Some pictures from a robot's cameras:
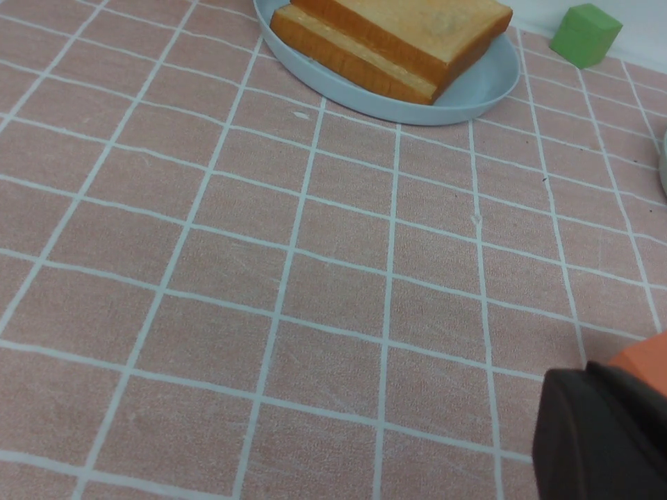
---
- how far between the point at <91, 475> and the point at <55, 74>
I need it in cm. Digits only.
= 22.4
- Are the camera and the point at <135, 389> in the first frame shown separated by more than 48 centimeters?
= nope
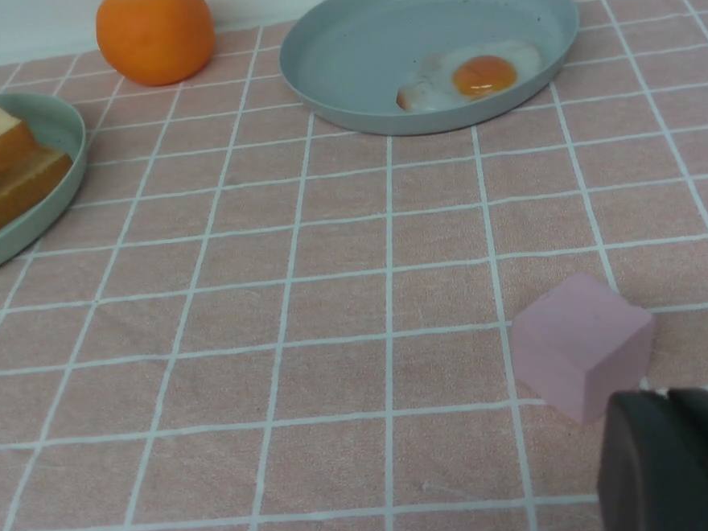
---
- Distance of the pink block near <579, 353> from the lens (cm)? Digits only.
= 24.3
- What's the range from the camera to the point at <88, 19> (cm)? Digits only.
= 57.0
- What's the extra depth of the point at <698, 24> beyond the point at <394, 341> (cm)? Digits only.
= 13.7
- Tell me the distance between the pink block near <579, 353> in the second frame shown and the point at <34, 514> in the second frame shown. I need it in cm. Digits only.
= 20.9
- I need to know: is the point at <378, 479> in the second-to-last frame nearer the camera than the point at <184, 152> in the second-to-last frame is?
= yep
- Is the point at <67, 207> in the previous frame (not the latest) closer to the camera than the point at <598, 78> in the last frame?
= yep
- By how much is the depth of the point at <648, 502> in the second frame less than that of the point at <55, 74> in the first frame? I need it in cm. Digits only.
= 25.4
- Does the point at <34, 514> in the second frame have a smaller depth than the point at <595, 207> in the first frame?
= yep
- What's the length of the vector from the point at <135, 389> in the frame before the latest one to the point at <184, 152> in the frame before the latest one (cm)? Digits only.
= 13.7
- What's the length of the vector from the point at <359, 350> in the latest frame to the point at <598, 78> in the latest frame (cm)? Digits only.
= 22.9
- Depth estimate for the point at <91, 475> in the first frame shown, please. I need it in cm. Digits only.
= 20.4
